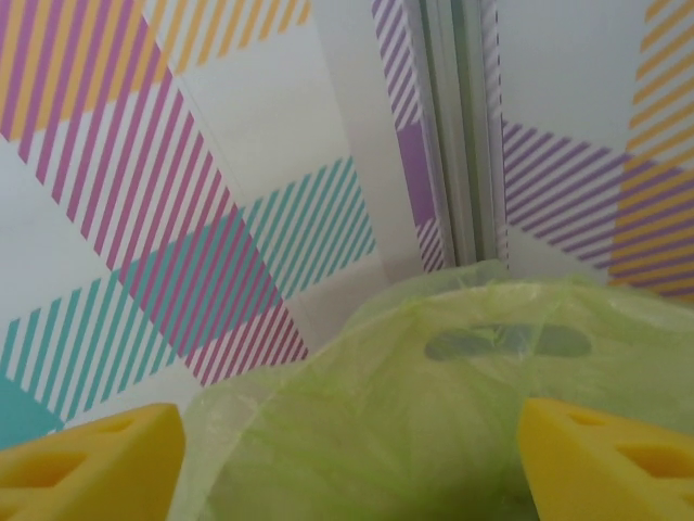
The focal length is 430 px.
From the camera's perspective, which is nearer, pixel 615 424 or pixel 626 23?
pixel 615 424

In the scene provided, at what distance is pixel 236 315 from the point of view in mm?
321

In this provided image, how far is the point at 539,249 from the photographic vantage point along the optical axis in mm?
323

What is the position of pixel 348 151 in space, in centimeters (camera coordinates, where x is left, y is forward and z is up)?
(-0.5, 29.9, 7.8)

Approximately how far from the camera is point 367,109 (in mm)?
291

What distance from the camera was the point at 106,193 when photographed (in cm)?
24.2

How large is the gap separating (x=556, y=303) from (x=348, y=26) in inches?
7.90

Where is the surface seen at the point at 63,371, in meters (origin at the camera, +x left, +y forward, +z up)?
(0.184, 0.279, -0.073)

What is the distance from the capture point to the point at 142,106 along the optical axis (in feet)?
0.753

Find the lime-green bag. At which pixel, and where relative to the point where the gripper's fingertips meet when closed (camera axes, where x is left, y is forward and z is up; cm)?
[434, 434], offset (-6.0, 19.1, -8.0)

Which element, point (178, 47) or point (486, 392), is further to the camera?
point (486, 392)

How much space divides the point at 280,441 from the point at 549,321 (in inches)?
5.98

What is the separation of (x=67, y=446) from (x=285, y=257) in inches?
9.74

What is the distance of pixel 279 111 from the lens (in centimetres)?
26.4

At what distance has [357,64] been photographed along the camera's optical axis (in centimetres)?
27.3

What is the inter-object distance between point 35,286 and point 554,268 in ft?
1.140

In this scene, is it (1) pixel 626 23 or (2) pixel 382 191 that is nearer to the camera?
(1) pixel 626 23

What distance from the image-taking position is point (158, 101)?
0.232 meters
